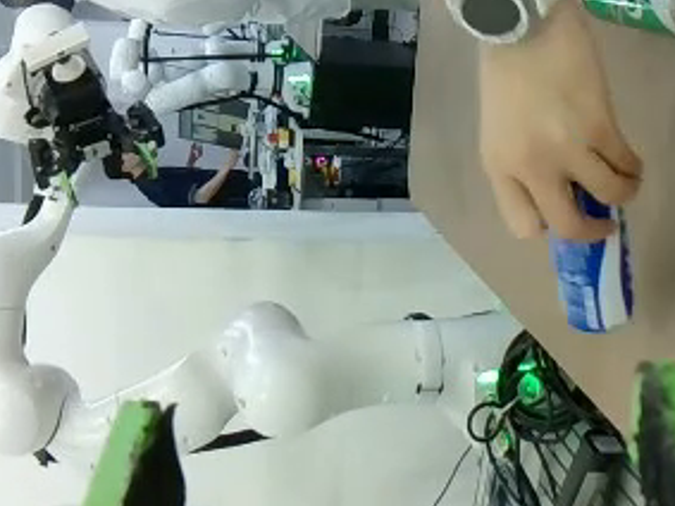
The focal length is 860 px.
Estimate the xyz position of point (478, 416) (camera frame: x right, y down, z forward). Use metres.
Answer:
(0.178, 0.212, 1.079)

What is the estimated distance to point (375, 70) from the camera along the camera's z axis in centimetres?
327.5

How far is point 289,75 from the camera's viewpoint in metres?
2.976

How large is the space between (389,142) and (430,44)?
2.859 metres

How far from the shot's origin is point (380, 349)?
105.0 centimetres

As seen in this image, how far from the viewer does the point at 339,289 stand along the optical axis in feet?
6.908

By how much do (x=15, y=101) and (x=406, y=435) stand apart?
5.027 ft

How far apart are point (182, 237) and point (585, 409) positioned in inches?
49.77

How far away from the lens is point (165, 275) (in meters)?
2.027

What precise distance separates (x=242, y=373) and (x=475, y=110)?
0.402 metres

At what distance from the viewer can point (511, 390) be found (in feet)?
3.411

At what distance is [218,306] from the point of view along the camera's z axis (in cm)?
206.9

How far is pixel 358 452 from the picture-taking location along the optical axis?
7.276 ft

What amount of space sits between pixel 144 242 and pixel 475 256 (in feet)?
3.979

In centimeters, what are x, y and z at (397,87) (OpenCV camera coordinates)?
(23.1, -65.0, 331.5)

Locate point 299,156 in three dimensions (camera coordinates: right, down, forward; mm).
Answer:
(-140, -348, 3093)

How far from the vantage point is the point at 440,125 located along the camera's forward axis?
3.508 ft

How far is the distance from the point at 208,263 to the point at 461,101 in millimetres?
1160
